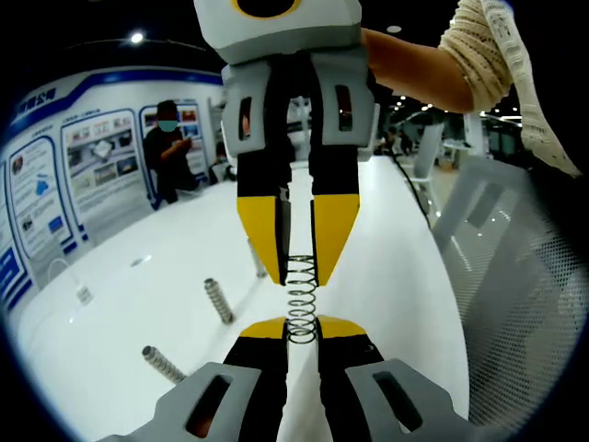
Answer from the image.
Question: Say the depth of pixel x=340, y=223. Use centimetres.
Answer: That's 8.2 cm.

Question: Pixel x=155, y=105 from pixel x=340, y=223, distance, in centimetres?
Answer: Around 264.7 cm.

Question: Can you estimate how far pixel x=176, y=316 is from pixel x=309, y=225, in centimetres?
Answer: Around 29.3 cm.

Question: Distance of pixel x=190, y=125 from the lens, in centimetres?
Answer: Roughly 212.6 cm from the viewpoint.

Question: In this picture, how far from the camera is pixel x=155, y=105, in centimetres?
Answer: I'd say 152.4 cm.

